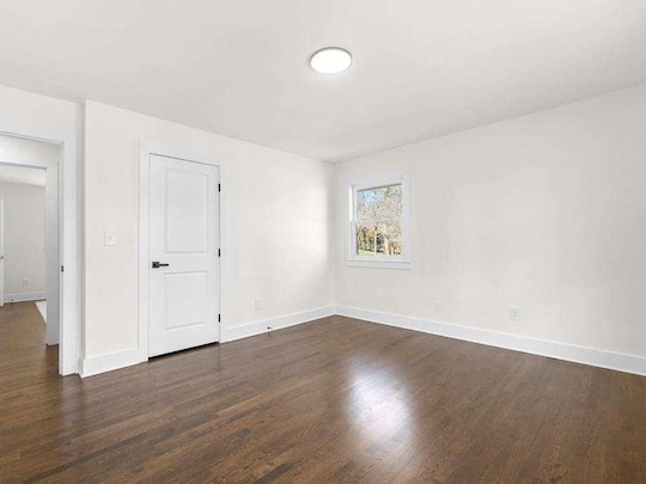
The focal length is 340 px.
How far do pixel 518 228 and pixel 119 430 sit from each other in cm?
388

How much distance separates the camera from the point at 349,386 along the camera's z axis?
2.67m

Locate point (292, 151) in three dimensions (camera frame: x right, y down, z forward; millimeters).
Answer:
(-433, -1251, 4641)

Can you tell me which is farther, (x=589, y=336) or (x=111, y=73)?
(x=589, y=336)

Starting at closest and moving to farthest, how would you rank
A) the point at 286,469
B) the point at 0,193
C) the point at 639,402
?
the point at 286,469 → the point at 639,402 → the point at 0,193

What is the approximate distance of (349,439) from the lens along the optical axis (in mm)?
1937

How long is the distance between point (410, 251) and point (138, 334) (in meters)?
3.31

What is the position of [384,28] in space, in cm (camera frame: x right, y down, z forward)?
(36, -128, 205)

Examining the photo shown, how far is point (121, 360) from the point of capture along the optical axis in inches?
119

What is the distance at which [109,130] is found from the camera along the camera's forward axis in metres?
2.99

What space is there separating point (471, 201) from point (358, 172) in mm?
1743

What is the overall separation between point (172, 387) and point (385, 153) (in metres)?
3.82

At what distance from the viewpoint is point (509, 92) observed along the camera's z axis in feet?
9.85

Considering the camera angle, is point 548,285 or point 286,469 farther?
point 548,285

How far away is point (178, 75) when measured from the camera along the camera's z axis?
100 inches

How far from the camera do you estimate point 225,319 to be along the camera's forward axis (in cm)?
387

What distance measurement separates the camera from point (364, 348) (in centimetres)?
365

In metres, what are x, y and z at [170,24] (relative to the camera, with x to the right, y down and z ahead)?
(-0.90, -1.28, 1.96)

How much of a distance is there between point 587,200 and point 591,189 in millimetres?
99

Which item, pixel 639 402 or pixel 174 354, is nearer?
pixel 639 402

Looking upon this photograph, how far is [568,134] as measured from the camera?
3.30 metres

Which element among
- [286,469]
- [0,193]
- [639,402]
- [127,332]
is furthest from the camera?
[0,193]

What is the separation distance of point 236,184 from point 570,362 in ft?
12.8
